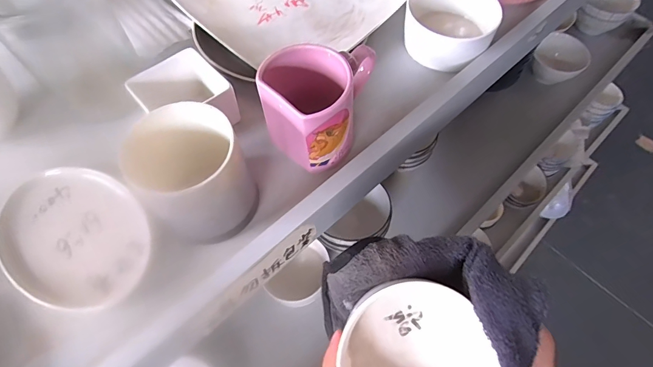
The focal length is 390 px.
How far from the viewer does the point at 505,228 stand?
42.60 inches

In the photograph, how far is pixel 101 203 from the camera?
358 millimetres

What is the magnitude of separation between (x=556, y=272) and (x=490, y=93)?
1.175 metres

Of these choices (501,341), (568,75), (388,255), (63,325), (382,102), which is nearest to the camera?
(501,341)

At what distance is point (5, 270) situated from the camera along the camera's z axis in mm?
325

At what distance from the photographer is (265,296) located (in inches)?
22.88

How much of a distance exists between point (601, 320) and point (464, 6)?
64.21 inches

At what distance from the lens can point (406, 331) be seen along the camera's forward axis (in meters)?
0.288

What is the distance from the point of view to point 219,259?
1.104ft

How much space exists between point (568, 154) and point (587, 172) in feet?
2.688

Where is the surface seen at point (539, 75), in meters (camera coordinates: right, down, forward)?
(0.449, -0.227, 0.792)

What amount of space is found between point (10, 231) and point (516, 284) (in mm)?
395

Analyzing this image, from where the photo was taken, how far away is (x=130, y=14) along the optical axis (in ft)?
1.420

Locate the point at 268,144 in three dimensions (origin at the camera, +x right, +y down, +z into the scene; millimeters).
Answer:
(-55, -38, 381)

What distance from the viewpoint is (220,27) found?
0.442 metres

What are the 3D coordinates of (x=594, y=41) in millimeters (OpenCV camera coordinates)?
(620, -329, 858)

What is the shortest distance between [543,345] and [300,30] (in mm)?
374

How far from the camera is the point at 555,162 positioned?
1.002 meters

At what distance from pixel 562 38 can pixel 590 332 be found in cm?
135.8

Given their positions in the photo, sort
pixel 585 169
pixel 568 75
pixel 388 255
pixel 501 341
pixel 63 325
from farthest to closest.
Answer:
pixel 585 169 → pixel 568 75 → pixel 63 325 → pixel 388 255 → pixel 501 341

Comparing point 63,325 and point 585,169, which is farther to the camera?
point 585,169

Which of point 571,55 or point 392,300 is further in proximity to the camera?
point 571,55

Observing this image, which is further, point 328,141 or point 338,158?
point 338,158
